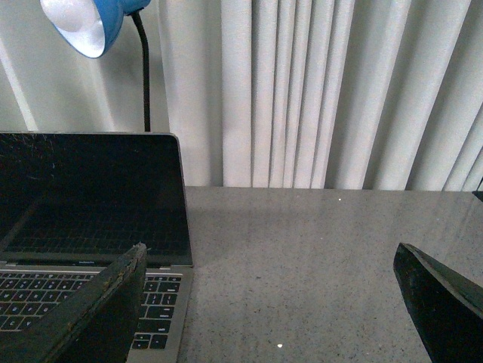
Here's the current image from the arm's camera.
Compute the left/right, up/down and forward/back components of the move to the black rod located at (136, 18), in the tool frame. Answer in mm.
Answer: 158 millimetres left; 63 millimetres up; 406 millimetres forward.
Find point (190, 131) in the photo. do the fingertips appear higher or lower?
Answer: Lower.
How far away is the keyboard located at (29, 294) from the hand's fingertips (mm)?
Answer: 420 millimetres.
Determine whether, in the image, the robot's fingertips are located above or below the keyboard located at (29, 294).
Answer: Above.
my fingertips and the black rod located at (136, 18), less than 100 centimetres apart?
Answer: Yep.
